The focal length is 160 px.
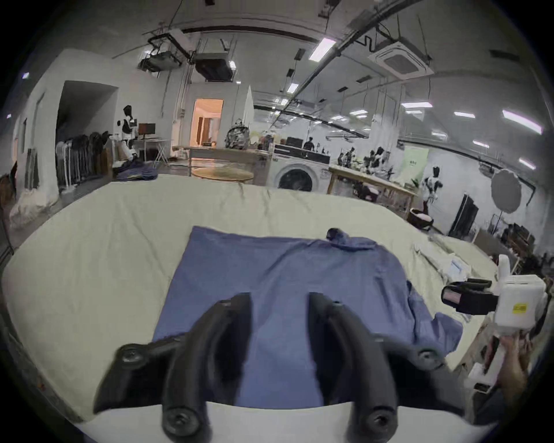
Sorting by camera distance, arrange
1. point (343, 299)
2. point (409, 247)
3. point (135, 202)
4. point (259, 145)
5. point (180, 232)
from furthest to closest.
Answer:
1. point (259, 145)
2. point (409, 247)
3. point (135, 202)
4. point (180, 232)
5. point (343, 299)

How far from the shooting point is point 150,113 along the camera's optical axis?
3474 mm

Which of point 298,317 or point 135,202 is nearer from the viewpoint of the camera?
point 298,317

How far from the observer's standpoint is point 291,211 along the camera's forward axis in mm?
701

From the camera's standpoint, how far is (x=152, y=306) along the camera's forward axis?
209 mm

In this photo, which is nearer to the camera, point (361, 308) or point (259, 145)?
point (361, 308)

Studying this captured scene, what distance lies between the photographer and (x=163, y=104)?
12.352 ft

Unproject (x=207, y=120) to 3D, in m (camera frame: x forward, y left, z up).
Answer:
(5.101, 2.646, 3.821)

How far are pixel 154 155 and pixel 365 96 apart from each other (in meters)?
8.574

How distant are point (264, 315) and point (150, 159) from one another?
5.566 m

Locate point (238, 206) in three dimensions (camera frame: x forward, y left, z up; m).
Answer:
(0.638, 0.155, 0.060)

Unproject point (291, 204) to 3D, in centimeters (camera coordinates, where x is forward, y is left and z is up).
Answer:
(77.9, -6.9, 8.3)

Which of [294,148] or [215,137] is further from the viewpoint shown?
[215,137]

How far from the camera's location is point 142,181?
687mm

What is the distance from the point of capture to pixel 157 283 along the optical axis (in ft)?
0.831

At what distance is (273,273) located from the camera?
35.6 centimetres

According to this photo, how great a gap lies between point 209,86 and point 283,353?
7.127m

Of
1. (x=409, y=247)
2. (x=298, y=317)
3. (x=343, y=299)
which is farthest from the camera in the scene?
(x=409, y=247)

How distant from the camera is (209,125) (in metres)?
5.188

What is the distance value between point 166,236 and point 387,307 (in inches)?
23.33

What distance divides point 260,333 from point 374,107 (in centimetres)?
809.5

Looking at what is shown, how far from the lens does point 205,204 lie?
60.0cm

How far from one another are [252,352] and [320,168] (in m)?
1.602
